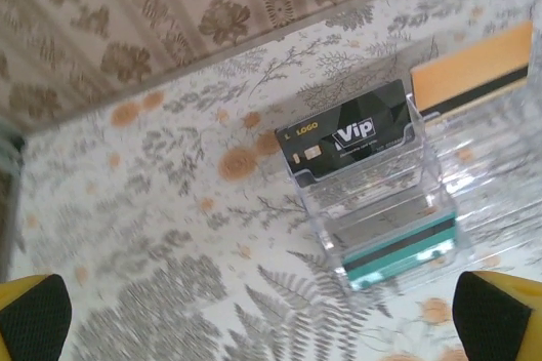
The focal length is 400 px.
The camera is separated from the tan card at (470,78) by 28.0 centimeters.
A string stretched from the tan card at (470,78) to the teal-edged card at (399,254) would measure 13.6 centimeters.
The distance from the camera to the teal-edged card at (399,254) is 29.2 centimeters.
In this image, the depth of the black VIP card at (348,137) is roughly 28.8 centimeters.
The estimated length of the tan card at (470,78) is 8.7 centimeters.
